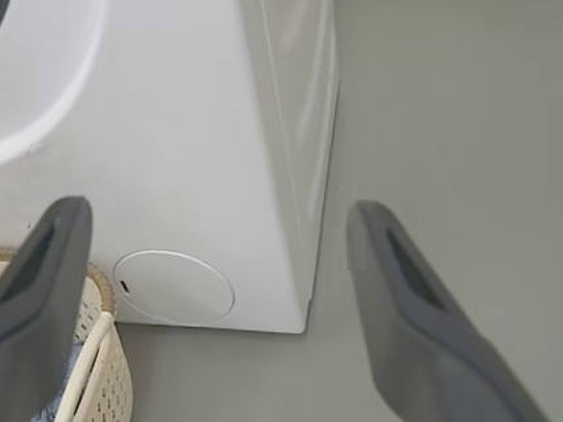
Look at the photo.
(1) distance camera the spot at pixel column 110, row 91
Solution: Roughly 0.407 meters.
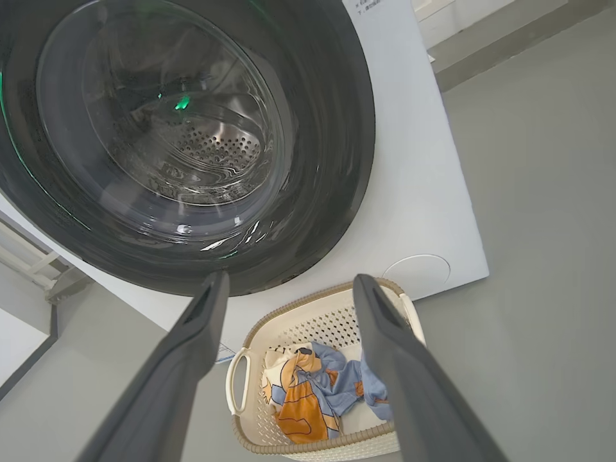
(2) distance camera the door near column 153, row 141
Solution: Roughly 0.412 meters.
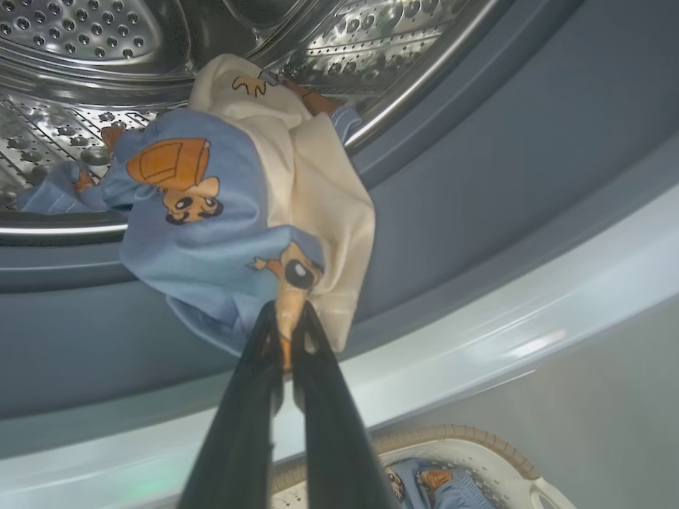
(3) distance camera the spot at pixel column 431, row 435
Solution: Roughly 0.278 meters.
